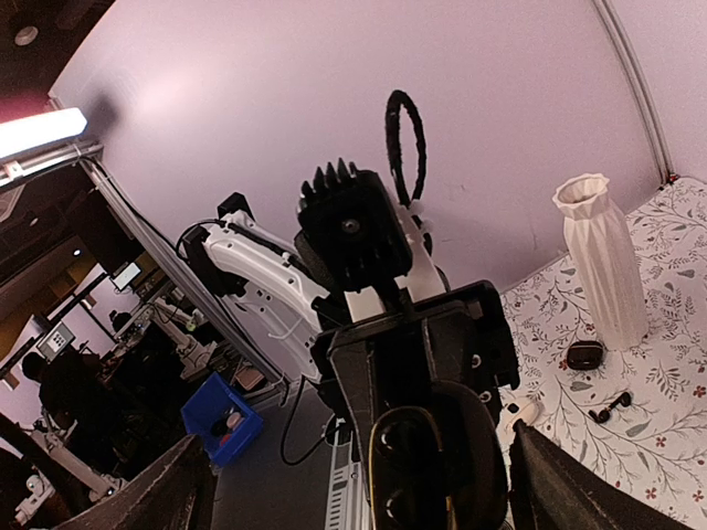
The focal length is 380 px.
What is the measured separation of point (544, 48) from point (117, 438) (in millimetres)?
3748

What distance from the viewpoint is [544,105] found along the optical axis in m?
0.597

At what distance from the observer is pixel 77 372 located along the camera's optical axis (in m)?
2.509

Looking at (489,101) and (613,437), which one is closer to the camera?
(613,437)

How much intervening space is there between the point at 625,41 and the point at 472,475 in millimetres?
794

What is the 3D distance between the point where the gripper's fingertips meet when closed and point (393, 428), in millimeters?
14

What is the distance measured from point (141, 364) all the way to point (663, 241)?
3.944 meters

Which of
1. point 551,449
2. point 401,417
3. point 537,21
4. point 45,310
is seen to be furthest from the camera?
point 45,310

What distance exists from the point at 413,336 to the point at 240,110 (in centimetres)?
59.8

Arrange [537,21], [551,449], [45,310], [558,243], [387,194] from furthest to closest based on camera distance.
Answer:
1. [45,310]
2. [558,243]
3. [537,21]
4. [387,194]
5. [551,449]

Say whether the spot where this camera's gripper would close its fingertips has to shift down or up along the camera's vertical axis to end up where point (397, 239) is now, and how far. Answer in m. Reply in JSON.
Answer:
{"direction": "up", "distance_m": 0.062}

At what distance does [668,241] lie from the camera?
487mm

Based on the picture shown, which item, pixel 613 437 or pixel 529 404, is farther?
pixel 529 404

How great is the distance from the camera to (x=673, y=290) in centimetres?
41.9

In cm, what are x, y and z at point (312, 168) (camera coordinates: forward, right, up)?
(66.8, -7.8, 17.1)

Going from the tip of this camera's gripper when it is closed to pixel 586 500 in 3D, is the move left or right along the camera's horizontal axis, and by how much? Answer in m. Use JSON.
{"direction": "right", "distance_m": 0.044}

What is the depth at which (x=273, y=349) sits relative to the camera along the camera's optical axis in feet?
2.796

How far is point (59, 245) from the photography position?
11.107 ft

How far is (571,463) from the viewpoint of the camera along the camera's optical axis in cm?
6.8

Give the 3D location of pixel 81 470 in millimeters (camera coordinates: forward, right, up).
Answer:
(722, -738, -562)

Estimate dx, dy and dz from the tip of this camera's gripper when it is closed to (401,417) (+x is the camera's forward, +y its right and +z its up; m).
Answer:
(0.012, 0.013, 0.006)

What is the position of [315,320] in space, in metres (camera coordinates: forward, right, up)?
(0.330, -0.035, -0.051)

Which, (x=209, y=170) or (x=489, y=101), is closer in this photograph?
(x=489, y=101)

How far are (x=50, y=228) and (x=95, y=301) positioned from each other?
0.976m

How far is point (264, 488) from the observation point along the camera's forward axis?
62.9 centimetres

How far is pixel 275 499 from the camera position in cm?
59.0

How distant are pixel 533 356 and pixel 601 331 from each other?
0.408ft
